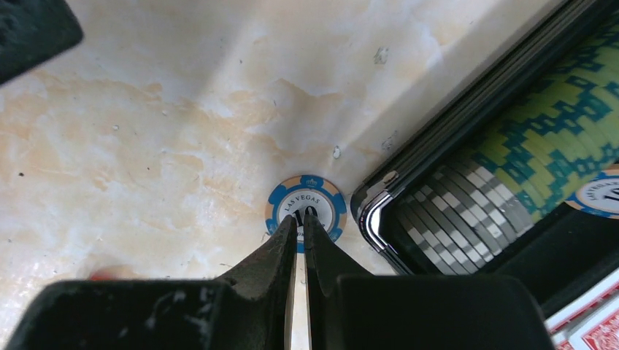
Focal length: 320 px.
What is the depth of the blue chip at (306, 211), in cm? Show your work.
Physical size ≈ 4.0 cm
Edge pixels: (266, 226), (343, 198)
Size in the image = √((343 - 266)² + (226 - 198)²) = 82 px
Distance = focal length × physical size / size in the image = 320 × 4.0 / 82 = 15.6 cm
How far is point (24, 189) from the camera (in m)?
0.149
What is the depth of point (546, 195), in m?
0.107
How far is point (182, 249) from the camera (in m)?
0.159
